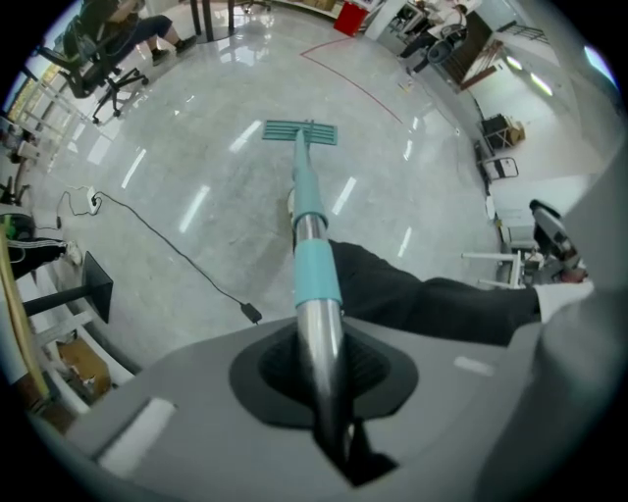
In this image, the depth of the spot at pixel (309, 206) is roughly 12 centimeters.
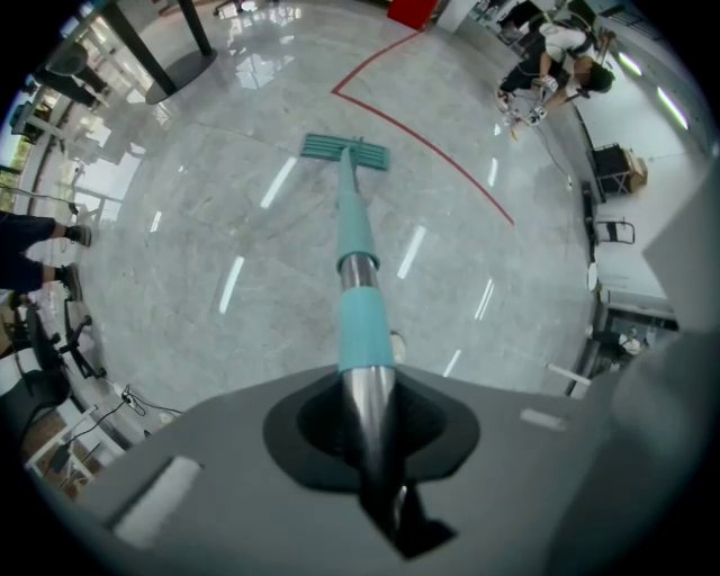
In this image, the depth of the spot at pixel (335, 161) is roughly 54 centimeters.
